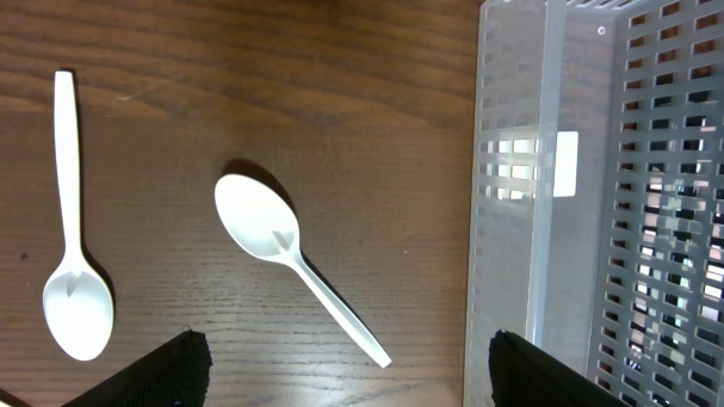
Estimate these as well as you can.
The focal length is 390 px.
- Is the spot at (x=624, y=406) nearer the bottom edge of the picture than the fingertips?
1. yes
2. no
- 1. yes
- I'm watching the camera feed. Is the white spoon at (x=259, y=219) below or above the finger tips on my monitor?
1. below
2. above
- 2. above
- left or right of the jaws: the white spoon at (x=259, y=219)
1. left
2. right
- 1. left
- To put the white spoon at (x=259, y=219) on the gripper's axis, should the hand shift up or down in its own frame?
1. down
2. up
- 1. down
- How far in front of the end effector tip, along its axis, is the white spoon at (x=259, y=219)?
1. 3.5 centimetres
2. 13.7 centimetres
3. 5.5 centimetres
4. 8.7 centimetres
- 2. 13.7 centimetres
